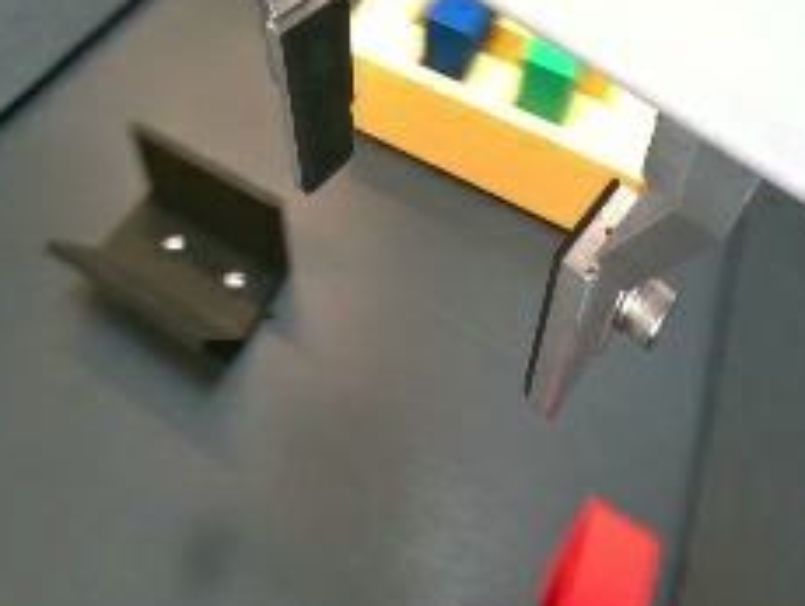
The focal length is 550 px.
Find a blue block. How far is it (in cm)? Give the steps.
Location: (456, 26)
Edge pixels: (429, 21), (476, 45)
Size in pixels = √((476 − 429)² + (45 − 21)²) = 53 px
True size ≈ 3.4 cm
Depth = focal length × true size ÷ size in pixels = 550 × 3.4 ÷ 53 = 35.3 cm
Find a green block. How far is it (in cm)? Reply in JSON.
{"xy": [551, 78], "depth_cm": 35.3}
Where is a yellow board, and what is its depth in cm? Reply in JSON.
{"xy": [474, 131], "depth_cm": 38.6}
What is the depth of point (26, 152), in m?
0.417
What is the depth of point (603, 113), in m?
0.375
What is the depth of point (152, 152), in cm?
36.3
